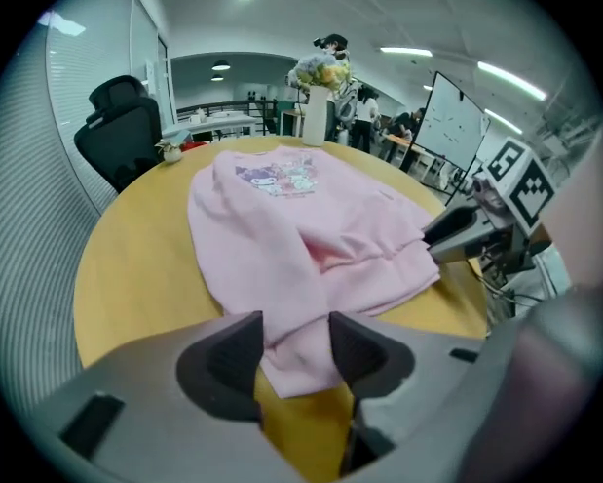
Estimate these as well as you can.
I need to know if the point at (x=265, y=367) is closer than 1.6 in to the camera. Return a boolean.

False

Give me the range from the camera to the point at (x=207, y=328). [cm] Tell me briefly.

The estimated depth of the point at (x=207, y=328) from the camera is 5.8 cm.

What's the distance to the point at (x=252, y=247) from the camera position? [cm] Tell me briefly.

The point at (x=252, y=247) sits 12.3 cm from the camera.

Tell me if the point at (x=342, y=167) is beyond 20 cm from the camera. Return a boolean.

True

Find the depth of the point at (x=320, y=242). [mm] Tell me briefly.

Along the camera's viewing axis, the point at (x=320, y=242) is 135 mm out.

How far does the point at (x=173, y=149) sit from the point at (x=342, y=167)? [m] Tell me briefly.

The point at (x=342, y=167) and the point at (x=173, y=149) sit about 0.532 m from each other.

